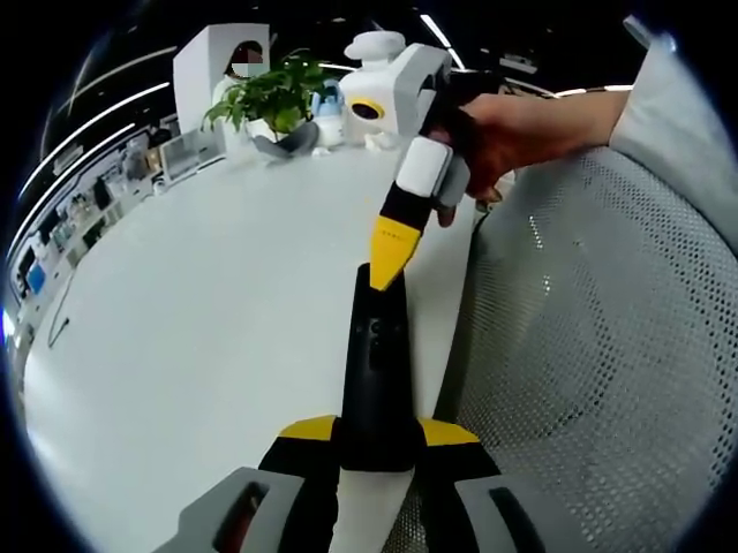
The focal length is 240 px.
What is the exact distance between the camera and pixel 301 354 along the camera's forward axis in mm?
155

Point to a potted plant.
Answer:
(271, 98)

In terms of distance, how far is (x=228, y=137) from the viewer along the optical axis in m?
0.561

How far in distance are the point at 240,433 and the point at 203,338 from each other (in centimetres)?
9.1

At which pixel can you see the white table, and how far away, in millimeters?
(196, 323), 169 millimeters

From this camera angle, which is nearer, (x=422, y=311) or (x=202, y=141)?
(x=422, y=311)

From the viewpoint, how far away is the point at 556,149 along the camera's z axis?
0.115 meters

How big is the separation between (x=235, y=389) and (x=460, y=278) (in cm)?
19.7

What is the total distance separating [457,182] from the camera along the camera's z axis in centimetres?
12.1

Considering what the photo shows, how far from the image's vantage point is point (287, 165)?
0.470m

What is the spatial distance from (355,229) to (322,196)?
0.116 metres

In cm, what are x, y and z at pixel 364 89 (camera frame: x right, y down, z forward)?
(-1.1, -12.9, 10.9)

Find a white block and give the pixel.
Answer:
[219, 63]

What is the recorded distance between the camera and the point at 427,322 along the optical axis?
173 millimetres

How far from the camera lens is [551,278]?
134 mm

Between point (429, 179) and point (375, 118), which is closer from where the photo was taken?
point (429, 179)

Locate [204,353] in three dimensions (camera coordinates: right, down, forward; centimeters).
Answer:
(-13.9, 4.3, 15.0)

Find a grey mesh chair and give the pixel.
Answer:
(600,323)

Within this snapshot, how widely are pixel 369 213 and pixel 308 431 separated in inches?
9.93

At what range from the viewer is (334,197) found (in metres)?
0.321

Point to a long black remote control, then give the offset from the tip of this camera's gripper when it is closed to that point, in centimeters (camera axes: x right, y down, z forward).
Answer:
[375,369], offset (-0.1, -1.2, 0.4)

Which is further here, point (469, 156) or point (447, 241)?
point (447, 241)
